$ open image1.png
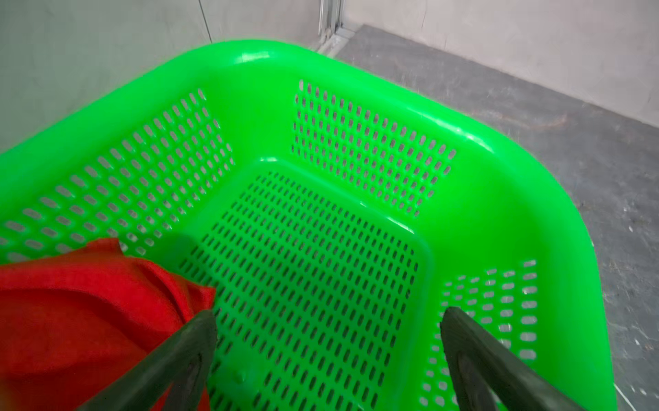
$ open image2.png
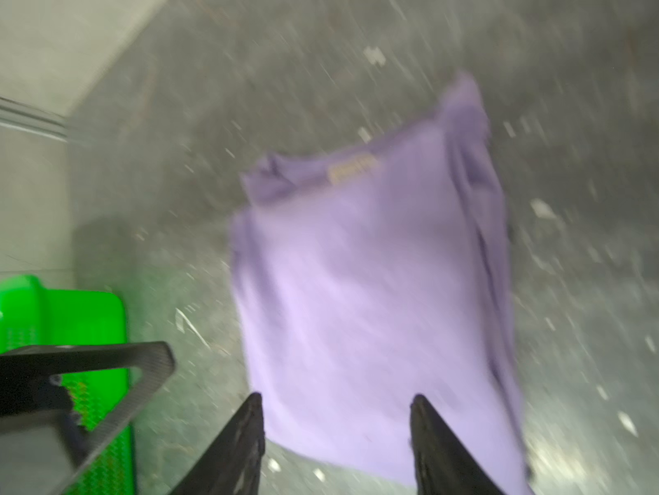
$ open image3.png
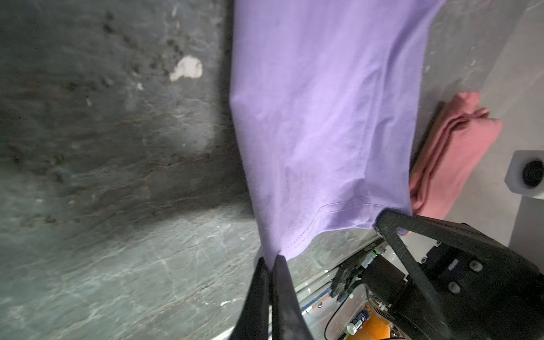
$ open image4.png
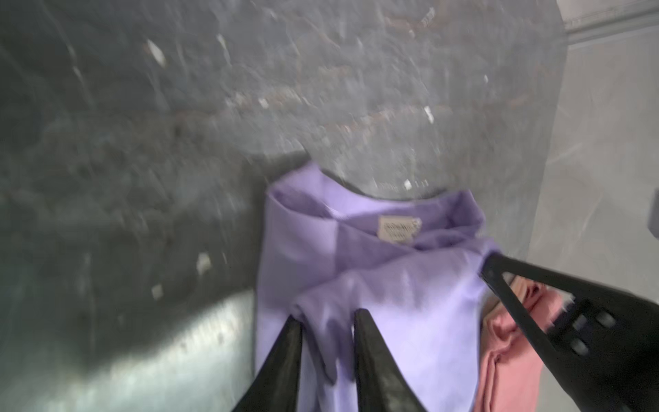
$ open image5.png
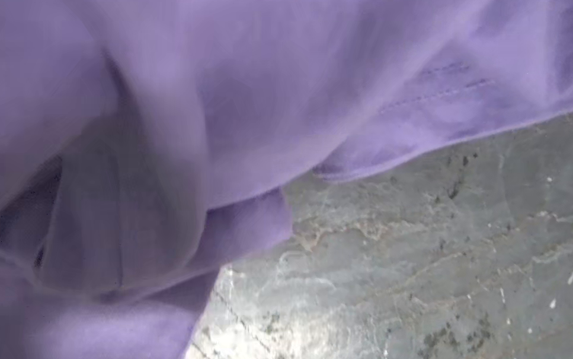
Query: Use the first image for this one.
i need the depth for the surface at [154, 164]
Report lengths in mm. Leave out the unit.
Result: 157
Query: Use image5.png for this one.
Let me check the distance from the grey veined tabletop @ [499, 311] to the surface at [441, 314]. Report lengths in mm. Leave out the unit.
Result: 26
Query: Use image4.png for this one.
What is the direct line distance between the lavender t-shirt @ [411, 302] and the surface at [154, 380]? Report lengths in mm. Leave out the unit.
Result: 117
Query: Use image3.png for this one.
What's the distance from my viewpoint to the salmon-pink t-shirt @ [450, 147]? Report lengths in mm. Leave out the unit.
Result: 287
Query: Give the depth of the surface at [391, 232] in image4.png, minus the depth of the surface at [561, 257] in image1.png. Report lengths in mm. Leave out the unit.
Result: 44
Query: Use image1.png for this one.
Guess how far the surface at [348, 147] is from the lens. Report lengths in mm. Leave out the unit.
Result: 196
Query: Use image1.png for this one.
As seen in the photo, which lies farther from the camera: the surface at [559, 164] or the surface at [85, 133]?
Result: surface at [559, 164]
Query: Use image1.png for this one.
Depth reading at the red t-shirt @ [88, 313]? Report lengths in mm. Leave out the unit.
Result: 110
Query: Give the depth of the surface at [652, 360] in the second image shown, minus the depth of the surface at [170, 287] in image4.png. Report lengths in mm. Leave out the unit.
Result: 42
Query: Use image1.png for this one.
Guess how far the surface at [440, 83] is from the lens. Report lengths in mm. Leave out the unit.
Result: 342
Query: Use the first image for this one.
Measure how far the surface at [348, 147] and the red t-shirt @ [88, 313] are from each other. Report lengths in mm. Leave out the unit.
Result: 182
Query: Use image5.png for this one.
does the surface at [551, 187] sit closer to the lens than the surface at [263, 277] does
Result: no
